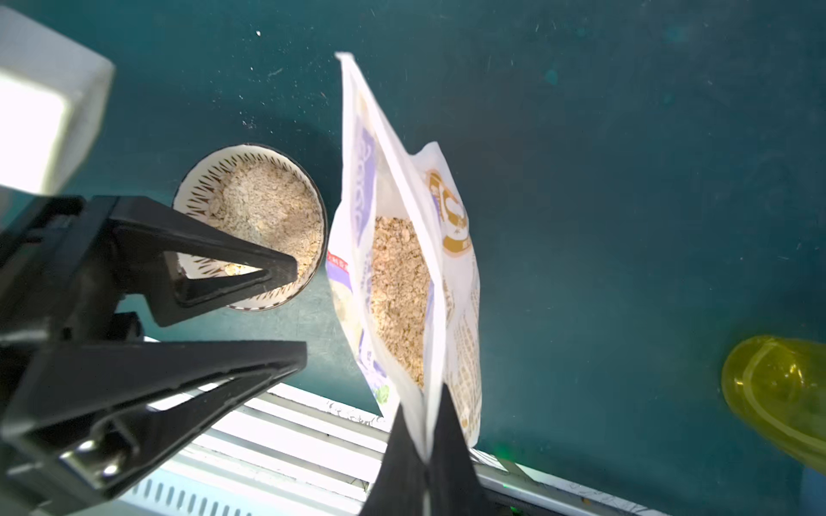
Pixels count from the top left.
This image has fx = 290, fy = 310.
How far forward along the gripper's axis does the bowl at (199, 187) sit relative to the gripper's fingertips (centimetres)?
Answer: 15.1
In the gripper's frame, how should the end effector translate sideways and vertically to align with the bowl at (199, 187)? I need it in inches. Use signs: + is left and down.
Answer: +6.5, -1.1
